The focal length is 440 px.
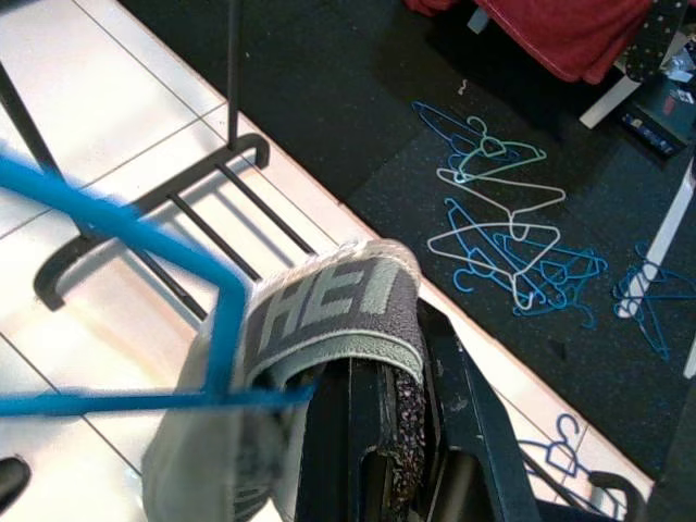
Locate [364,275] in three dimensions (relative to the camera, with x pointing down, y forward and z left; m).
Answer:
(0.004, 0.093, -0.003)

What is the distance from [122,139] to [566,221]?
106.0cm

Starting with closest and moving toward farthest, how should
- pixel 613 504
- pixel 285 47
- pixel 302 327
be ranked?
1. pixel 302 327
2. pixel 613 504
3. pixel 285 47

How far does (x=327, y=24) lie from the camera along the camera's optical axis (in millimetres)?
1157

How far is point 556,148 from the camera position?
3.961 feet

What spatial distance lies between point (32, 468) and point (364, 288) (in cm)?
84.5

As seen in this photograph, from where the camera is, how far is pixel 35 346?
742 millimetres

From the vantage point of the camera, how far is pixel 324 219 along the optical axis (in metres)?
0.963

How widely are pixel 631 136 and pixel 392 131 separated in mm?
782

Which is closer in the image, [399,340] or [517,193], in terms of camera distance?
[399,340]

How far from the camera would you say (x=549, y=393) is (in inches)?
37.28

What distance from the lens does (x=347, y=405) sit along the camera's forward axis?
6.9cm

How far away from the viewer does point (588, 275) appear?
3.522 feet

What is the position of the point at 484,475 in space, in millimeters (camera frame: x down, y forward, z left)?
(32, 63, -20)

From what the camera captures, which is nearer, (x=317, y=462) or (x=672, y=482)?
(x=317, y=462)

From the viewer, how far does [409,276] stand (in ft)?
0.317

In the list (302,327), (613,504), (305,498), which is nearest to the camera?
(305,498)

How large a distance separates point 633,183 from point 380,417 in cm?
143.8

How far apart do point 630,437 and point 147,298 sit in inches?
41.52

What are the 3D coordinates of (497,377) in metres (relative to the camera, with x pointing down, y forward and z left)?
(0.257, 0.929, -0.317)

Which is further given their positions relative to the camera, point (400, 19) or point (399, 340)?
point (400, 19)

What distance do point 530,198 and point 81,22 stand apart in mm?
1131

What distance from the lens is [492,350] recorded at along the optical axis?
947 mm
